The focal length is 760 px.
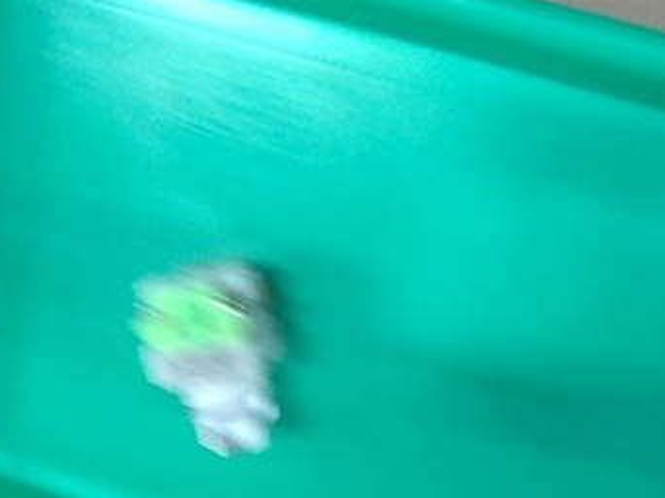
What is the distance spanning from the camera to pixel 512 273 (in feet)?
0.820

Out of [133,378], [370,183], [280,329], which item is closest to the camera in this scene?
[370,183]

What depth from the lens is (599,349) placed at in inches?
9.83

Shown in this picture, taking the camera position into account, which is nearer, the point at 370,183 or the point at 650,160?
the point at 650,160

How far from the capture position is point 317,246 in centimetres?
26.4

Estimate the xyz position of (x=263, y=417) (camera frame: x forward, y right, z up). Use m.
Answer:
(0.262, -0.024, -0.058)

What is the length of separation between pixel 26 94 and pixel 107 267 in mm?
67

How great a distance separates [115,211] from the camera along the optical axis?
27.8 cm

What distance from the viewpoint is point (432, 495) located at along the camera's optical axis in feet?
0.913

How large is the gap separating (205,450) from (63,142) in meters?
0.127

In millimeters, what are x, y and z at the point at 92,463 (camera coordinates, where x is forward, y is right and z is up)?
(310, -97, -87)

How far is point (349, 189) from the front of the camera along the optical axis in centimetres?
25.6

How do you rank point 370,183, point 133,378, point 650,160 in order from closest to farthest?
point 650,160, point 370,183, point 133,378

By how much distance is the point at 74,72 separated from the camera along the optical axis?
10.55 inches

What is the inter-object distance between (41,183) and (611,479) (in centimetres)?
23.2

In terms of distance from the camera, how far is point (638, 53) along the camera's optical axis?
20.3 cm

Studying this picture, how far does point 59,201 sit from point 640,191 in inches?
8.00

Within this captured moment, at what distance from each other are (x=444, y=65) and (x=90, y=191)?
0.134m

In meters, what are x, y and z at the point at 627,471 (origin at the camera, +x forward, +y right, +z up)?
(0.259, 0.105, -0.079)

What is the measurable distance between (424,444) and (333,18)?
0.152 m

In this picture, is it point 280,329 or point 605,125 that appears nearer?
point 605,125

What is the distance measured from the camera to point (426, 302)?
10.23 inches

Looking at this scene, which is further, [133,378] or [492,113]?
[133,378]
